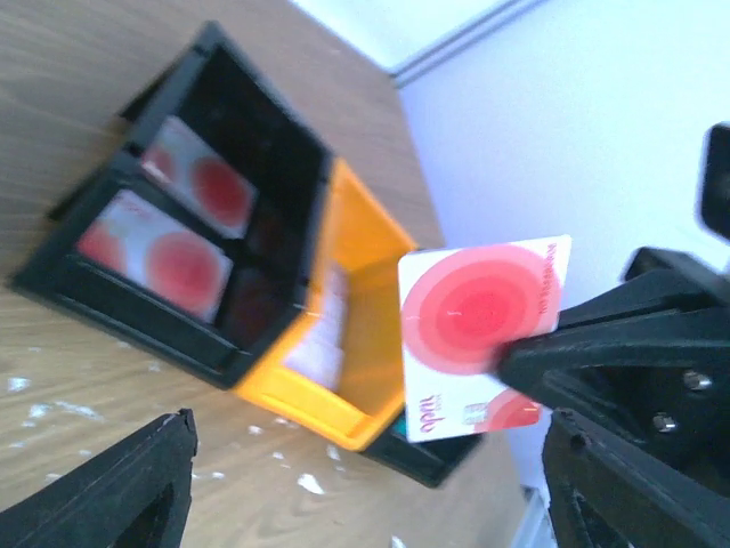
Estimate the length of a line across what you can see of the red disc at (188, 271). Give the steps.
Actual span ≈ 5.0 cm
Opposite edges: (148, 251), (219, 287)
Apparent span = √((219 - 148)² + (287 - 251)²) = 80 px
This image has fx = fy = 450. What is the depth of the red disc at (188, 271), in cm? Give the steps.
Depth = focal length × actual span / apparent span = 450 × 5.0 / 80 = 28.1 cm
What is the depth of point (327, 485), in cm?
33.5
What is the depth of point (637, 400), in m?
0.167
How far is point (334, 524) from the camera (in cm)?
32.9
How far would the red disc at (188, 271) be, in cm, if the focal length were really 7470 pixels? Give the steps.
Depth = focal length × actual span / apparent span = 7470 × 5.0 / 80 = 466.9 cm
